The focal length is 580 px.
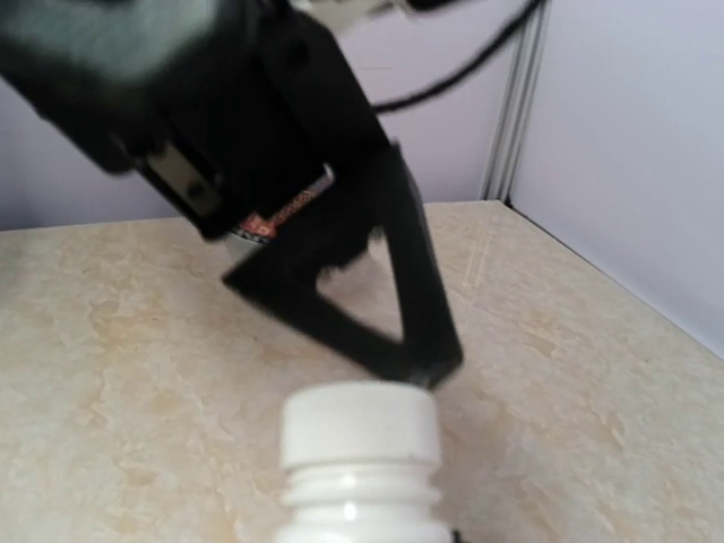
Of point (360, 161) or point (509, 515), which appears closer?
point (360, 161)

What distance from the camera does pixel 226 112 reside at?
0.15 m

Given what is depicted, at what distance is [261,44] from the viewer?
0.460 feet

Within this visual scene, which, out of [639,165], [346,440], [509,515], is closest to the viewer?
[346,440]

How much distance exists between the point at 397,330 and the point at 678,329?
1.072 ft

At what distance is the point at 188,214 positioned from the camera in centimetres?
18.2

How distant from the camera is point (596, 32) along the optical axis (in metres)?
0.70

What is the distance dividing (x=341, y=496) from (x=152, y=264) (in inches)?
21.15

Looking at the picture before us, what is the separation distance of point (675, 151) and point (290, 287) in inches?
24.20

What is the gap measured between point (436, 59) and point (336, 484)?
30.45 inches

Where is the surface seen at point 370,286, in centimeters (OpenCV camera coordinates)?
(1.4, 1.5, 58.8)

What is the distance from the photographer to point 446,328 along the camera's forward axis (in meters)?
0.13

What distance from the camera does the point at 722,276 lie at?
578 millimetres

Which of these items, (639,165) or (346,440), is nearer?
(346,440)

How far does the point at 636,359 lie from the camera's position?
1.742ft

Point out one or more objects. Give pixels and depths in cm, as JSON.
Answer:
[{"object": "white bottle", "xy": [359, 453], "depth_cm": 7.8}]

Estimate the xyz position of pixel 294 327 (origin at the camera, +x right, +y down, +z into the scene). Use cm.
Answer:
(-1.7, 1.5, 15.8)

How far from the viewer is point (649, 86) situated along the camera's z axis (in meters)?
0.64
